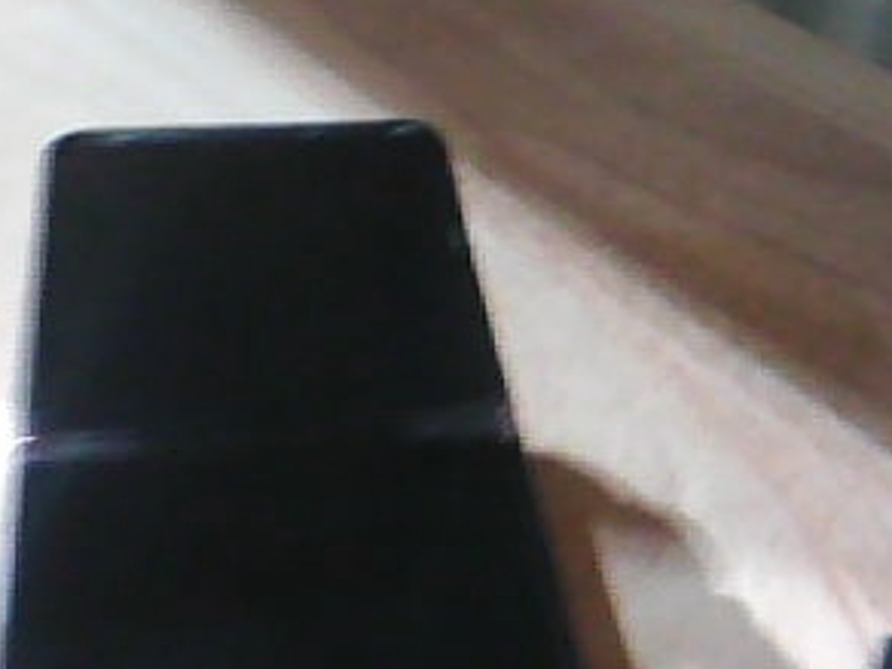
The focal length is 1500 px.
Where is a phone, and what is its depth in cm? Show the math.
Pixel: (264, 517)
Edges: (5, 579), (547, 537)
Size in the image = √((547 - 5)² + (579 - 537)²) = 544 px
Physical size ≈ 7.9 cm
Distance from the camera = focal length · physical size / size in the image = 1500 · 7.9 / 544 = 21.8 cm
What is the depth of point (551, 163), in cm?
31.3
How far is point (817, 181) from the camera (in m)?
0.309
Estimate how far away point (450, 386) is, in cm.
25.0
